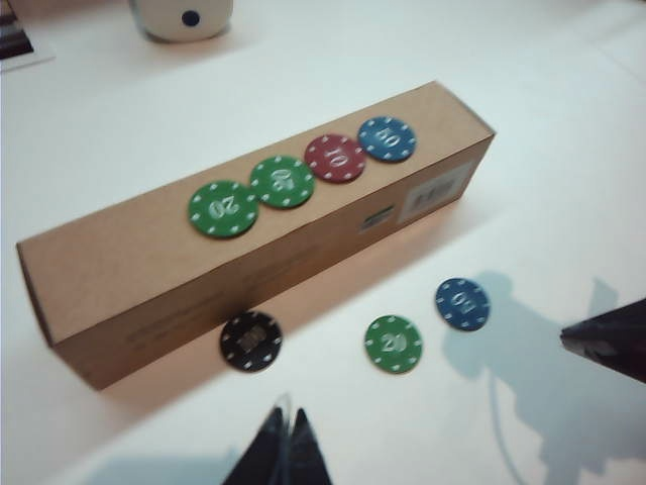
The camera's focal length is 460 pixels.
Q1. What would you say the width of the chip located at (394, 341) is? Use cm. A rough figure will do.
A1. Looks like 4 centimetres.

Q2. What would you say the width of the box is? Use cm. A rough figure will do.
A2. Looks like 9 centimetres.

Q3. I'm trying to tell which is farther from the camera, the box or the chip located at (394, 341).
A3. It's the chip.

Q4. distance camera the large die
Use cm. A rough figure will do.
A4. Its depth is about 40 centimetres.

Q5. How long is the box, as best you can tell? Use cm. A rough figure will do.
A5. I'd put the box at 29 centimetres.

